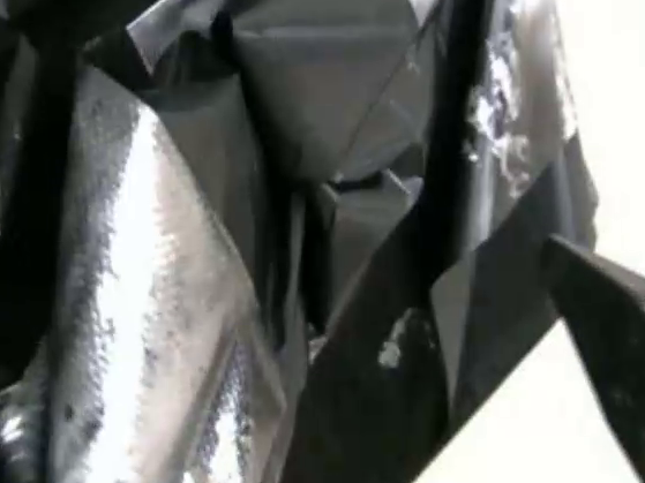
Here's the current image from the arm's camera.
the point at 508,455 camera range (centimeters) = 28.1
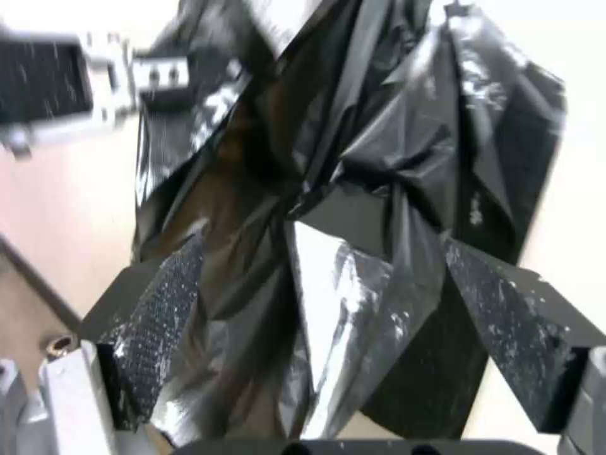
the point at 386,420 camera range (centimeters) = 34.6
